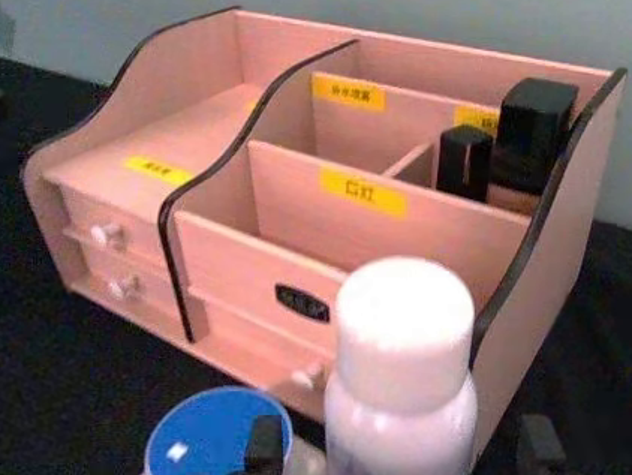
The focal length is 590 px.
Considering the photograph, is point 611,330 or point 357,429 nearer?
point 357,429

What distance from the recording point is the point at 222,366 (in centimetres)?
32.5

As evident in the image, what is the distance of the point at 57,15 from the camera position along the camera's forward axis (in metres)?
0.718

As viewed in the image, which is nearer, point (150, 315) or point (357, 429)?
point (357, 429)

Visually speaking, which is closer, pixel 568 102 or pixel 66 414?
pixel 568 102

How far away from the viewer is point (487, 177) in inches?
10.93

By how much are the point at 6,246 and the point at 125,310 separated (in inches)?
5.40

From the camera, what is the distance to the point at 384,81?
383 mm

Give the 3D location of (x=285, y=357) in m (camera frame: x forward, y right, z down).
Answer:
(0.305, -0.015, 0.062)

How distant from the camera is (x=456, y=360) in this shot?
0.139 metres

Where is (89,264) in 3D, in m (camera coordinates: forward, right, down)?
(0.388, -0.143, 0.017)

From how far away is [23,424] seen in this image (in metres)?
0.308

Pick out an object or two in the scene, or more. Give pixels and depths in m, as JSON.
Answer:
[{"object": "tiered storage box", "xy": [393, 246], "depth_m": 0.292}, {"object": "white bottle", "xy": [400, 384], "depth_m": 0.139}, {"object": "blue lid", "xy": [210, 441], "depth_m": 0.224}]

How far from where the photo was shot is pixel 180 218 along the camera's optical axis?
0.292 meters

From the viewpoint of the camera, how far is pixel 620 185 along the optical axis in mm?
414

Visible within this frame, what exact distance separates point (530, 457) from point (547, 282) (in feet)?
0.516

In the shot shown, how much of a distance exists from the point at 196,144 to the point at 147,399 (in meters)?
0.154

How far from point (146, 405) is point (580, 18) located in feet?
1.172
